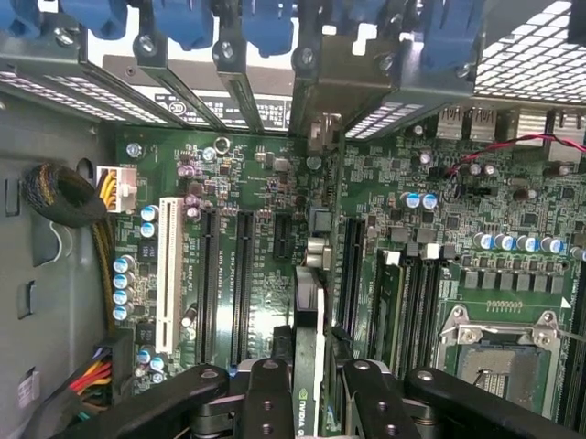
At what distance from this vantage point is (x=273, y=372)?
0.10m

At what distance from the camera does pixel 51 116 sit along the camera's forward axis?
0.500 feet

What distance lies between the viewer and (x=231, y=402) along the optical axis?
9.3 centimetres

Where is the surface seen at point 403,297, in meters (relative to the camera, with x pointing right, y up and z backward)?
(0.063, -0.042, -0.205)

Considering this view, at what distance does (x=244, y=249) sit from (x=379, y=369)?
0.378ft

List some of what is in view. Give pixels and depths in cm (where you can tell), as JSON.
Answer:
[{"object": "motherboard", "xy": [265, 183], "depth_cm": 20.3}, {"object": "blue retention clips", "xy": [265, 23], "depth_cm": 8.1}, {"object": "gpu", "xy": [309, 365]}]

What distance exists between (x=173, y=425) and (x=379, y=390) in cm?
5.1

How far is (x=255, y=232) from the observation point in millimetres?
205

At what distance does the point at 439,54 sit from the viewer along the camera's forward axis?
0.278 ft

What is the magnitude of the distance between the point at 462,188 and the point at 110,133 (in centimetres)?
19.9

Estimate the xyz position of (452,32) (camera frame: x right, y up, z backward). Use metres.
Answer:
(0.036, 0.043, -0.080)

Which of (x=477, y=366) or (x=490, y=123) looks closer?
(x=490, y=123)

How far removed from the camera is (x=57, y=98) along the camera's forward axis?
5.31 inches

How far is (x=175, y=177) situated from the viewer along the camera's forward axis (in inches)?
7.90

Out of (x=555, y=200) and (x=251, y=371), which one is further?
(x=555, y=200)

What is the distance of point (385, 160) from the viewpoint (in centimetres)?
20.3

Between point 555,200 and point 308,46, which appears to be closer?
point 308,46

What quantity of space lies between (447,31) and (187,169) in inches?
5.69
